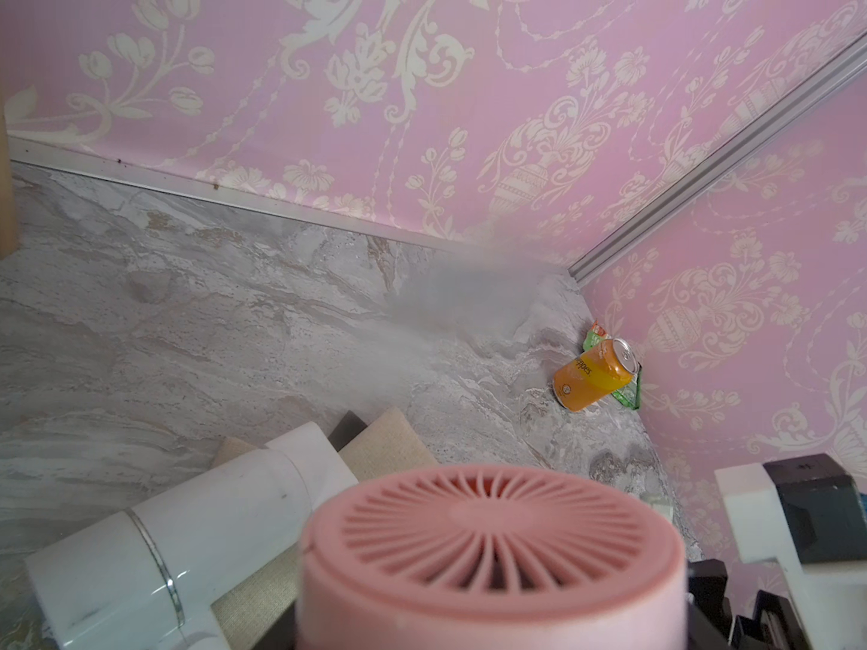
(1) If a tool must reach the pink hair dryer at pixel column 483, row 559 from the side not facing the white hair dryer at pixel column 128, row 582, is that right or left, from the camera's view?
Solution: right
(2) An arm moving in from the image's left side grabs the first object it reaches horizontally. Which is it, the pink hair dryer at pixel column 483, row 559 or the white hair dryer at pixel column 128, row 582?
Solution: the white hair dryer
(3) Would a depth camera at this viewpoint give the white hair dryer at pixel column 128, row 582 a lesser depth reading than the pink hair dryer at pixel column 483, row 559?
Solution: no
